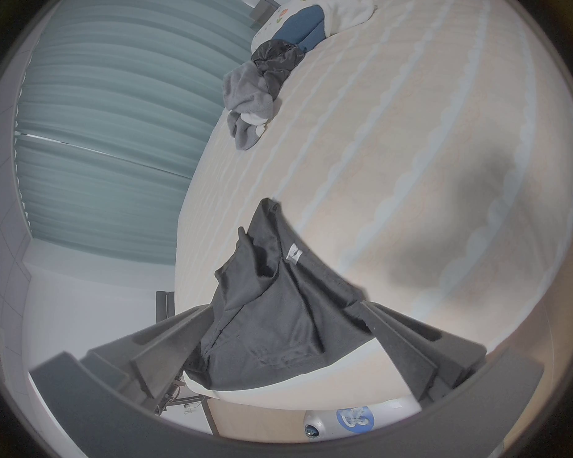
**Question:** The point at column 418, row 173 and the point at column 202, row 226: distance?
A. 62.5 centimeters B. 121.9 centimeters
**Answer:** A.

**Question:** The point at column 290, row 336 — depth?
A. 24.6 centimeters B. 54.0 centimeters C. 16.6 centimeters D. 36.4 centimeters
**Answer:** C.

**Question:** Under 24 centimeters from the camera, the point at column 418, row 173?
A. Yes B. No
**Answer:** A.

